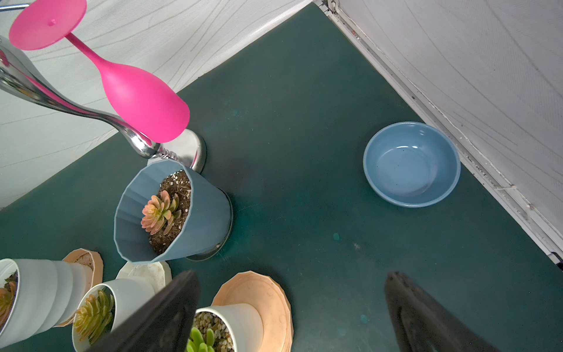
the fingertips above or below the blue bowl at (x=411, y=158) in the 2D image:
Below.
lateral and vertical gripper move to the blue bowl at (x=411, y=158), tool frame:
Right by 194 millimetres, down by 30 millimetres.
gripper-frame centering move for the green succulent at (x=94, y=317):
Left by 297 millimetres, down by 232 millimetres.
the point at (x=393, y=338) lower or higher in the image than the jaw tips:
Lower.
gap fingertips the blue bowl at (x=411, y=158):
299 millimetres.
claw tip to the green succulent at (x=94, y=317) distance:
394 millimetres.
